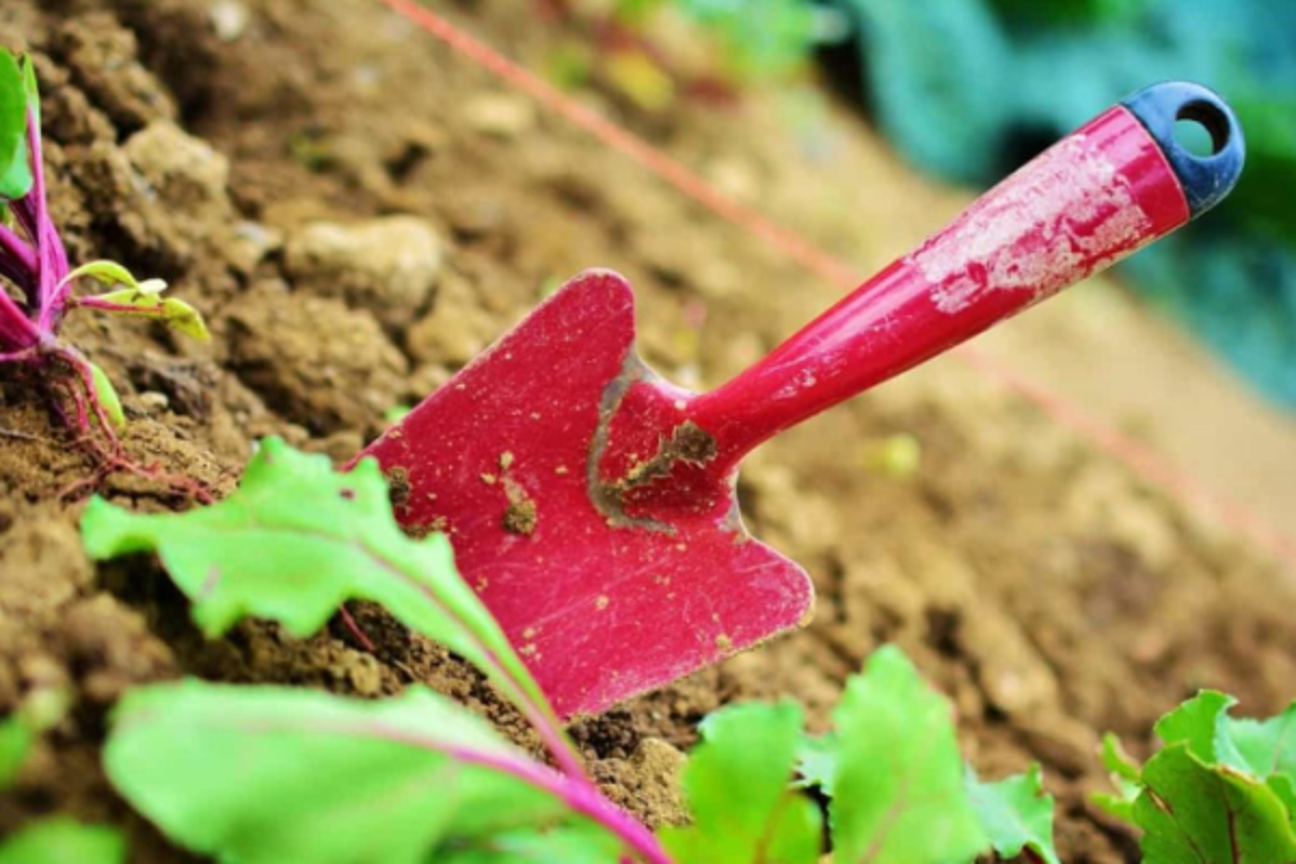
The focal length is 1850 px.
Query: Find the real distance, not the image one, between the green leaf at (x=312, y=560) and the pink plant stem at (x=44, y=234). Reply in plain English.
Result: The green leaf at (x=312, y=560) and the pink plant stem at (x=44, y=234) are 13.0 centimetres apart.
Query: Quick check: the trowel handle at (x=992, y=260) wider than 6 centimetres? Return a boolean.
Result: false
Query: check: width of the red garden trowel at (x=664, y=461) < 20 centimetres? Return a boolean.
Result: true
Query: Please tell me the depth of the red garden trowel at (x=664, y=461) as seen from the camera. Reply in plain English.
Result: The red garden trowel at (x=664, y=461) is at a depth of 45.6 centimetres.
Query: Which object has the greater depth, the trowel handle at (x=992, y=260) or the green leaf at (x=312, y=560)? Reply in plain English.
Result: Ranking the trowel handle at (x=992, y=260) and the green leaf at (x=312, y=560) by depth, the farther comes out as the trowel handle.
